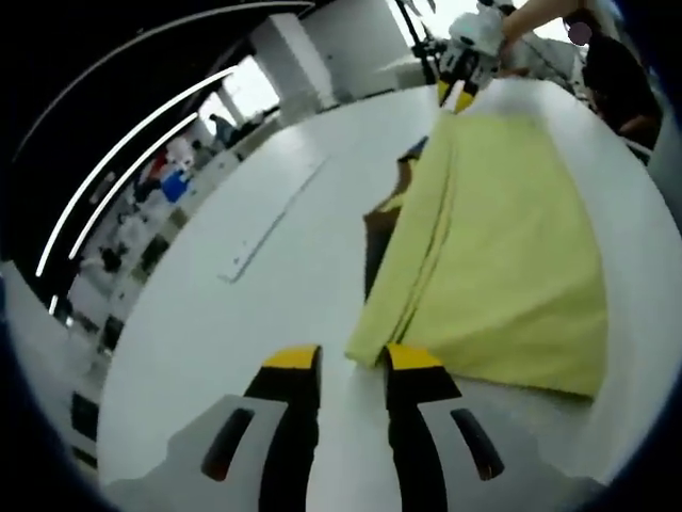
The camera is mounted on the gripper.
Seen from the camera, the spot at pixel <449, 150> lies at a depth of 24.1 centimeters.
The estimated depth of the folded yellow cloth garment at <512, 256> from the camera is 12.9 centimeters.
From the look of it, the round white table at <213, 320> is 23.9 centimeters from the camera.
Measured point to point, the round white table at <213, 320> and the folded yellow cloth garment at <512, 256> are 31.8 centimeters apart.
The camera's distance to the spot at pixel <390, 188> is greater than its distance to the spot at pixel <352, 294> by 7.4 centimeters.
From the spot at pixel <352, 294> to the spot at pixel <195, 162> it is 474.1 centimeters.
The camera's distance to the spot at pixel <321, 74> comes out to 319.0 centimeters.
